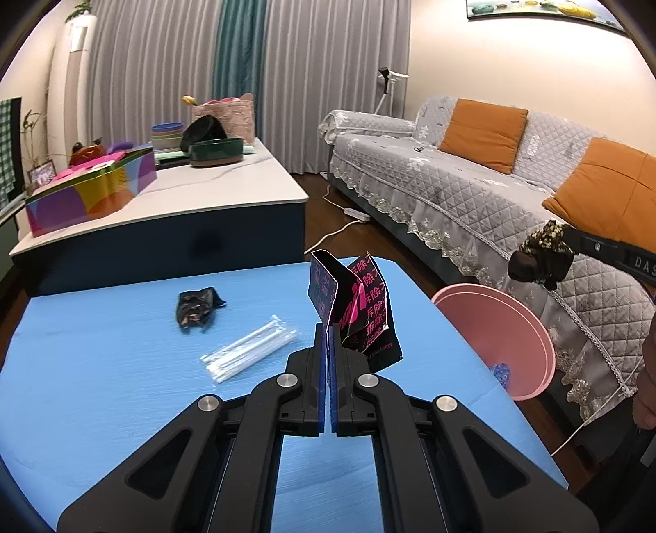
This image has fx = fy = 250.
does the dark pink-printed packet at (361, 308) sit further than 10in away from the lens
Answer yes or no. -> no
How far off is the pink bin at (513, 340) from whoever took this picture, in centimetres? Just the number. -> 38
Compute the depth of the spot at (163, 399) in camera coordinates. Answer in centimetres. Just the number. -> 18
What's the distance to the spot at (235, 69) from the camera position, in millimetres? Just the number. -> 1432
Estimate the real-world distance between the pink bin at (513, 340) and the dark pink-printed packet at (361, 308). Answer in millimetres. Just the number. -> 441
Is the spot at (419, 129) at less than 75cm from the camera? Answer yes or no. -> no
